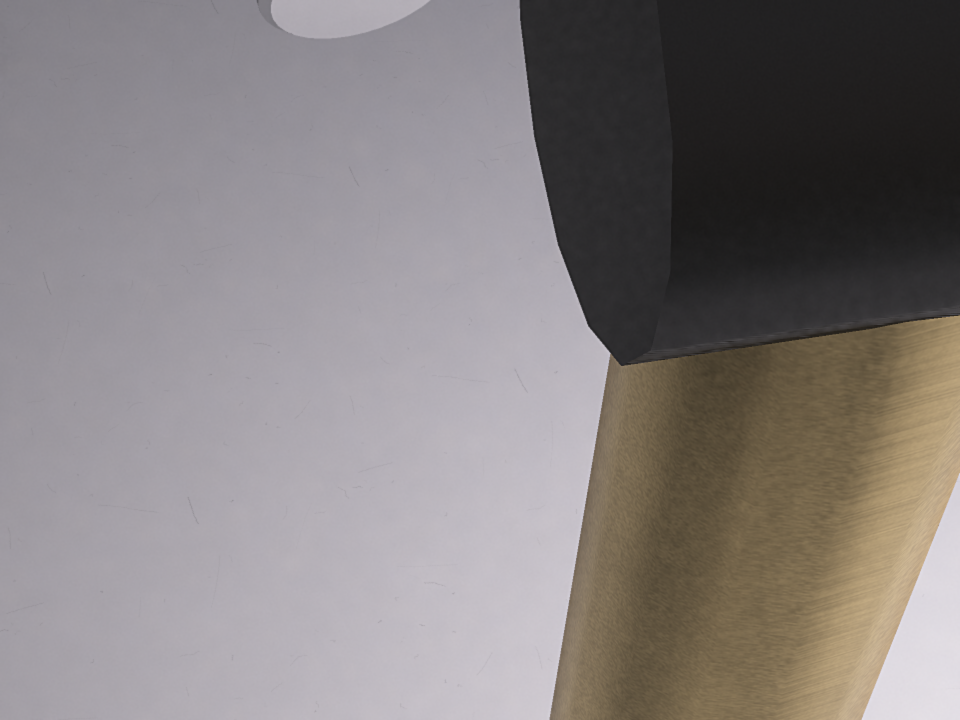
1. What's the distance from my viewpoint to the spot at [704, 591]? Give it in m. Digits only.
0.438
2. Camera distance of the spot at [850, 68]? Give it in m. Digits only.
0.315
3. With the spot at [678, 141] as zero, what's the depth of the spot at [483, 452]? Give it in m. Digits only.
0.753
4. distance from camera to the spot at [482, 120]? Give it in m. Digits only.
1.238
